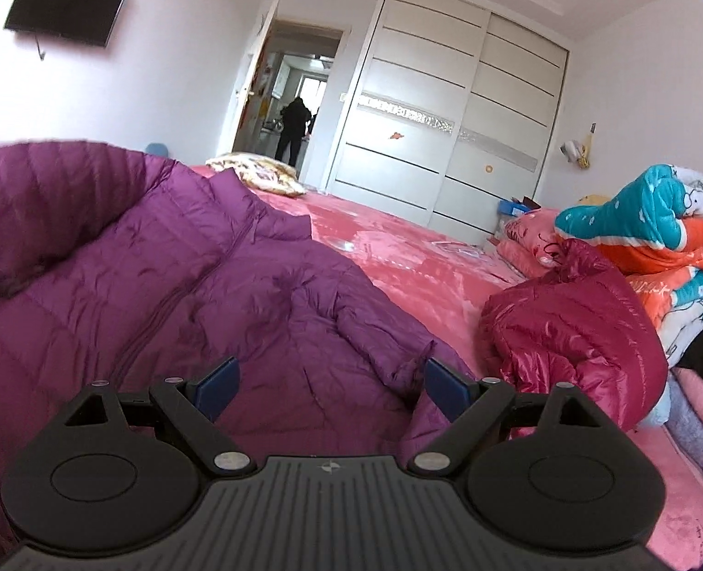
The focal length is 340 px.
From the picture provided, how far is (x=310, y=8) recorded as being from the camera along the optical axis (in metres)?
2.281

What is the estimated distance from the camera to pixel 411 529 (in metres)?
0.041

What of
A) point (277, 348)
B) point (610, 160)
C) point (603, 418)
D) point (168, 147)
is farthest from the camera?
point (168, 147)

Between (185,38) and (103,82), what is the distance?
739 millimetres

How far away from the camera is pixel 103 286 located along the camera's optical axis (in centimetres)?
28.9

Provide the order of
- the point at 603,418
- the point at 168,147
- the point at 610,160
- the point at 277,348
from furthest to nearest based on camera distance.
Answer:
1. the point at 168,147
2. the point at 610,160
3. the point at 277,348
4. the point at 603,418

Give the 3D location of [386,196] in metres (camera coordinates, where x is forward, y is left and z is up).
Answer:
(2.373, -0.248, 0.636)

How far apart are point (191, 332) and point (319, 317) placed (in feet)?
0.459

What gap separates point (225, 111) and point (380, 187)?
1485 millimetres

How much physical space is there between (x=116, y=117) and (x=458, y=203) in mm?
2298

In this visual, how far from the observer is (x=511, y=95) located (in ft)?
6.561

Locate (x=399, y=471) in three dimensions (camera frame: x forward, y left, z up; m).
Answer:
(0.055, -0.009, -0.034)

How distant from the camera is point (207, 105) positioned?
221.4cm

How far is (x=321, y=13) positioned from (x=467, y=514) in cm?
331.7

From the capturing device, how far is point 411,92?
210.9 cm

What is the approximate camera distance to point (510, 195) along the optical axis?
2.235 m

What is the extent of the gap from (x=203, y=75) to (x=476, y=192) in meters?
2.185

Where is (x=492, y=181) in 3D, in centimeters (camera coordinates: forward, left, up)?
(222.8, -100.4, 74.9)

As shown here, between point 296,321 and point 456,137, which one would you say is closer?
point 296,321

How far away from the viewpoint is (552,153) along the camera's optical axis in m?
2.077

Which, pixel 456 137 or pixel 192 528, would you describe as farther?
pixel 456 137

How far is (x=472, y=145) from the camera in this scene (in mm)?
2168

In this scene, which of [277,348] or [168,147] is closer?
[277,348]
